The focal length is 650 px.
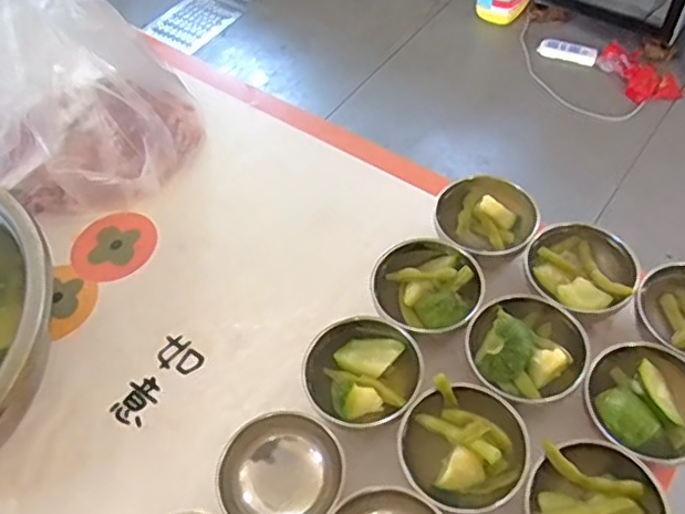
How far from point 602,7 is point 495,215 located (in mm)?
1379

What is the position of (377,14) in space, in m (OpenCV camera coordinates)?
(0.105, -0.717, 1.931)

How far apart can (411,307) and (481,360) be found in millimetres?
90

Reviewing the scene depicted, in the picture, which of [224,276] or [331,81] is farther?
[331,81]

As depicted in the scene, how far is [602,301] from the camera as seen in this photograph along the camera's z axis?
616 millimetres

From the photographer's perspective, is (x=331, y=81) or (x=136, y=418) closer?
(x=136, y=418)

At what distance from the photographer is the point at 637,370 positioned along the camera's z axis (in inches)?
22.55

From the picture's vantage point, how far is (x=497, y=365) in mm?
584

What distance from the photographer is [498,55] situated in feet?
6.036

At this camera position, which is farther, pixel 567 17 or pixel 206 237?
pixel 567 17

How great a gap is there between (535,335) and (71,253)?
20.03 inches

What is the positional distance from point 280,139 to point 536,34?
4.198 ft

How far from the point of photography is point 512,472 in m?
0.533

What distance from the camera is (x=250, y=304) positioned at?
2.258 ft

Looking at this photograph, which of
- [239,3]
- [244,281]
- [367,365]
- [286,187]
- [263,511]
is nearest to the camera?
[263,511]

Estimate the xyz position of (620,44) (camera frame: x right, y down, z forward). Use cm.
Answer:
(76.7, -58.5, 177.3)

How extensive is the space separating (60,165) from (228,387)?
0.293 meters

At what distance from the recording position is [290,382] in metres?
0.625

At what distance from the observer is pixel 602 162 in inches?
62.56

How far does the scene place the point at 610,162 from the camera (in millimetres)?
1576

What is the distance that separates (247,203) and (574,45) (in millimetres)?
1391

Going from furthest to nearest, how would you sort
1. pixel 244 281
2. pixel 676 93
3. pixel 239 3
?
pixel 239 3, pixel 676 93, pixel 244 281

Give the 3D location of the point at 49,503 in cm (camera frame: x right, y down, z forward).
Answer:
(-26.3, 22.1, 59.5)
